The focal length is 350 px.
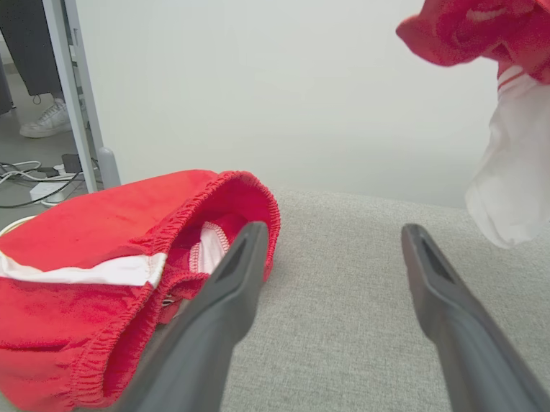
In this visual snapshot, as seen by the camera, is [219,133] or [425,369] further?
[219,133]

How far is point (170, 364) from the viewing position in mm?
68

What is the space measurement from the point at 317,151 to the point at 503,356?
750mm

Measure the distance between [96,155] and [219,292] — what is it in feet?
3.745

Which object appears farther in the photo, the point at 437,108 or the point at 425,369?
the point at 437,108

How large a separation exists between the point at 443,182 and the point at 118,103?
2.517 feet

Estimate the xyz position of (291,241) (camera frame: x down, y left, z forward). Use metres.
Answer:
(0.037, -0.017, 0.363)

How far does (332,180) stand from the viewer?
808 mm

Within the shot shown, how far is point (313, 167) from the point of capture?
0.813 meters

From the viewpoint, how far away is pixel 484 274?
0.304 m

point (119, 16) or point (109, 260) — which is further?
point (119, 16)

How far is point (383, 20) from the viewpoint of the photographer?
2.062ft

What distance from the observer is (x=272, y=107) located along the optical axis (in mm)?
781

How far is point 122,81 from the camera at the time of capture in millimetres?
874

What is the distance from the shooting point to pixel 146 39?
804mm

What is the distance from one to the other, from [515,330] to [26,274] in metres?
0.353

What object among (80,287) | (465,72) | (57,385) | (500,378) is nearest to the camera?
(500,378)

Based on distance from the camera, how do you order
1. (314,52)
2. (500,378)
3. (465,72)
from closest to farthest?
1. (500,378)
2. (465,72)
3. (314,52)

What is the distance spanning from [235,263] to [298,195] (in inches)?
14.22

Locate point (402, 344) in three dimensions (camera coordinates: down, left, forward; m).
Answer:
(0.101, -0.091, 0.244)

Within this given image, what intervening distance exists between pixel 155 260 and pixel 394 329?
0.175m

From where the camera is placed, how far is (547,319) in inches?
9.89

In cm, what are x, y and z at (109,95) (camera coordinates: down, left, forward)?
(-25.6, 37.7, 90.5)
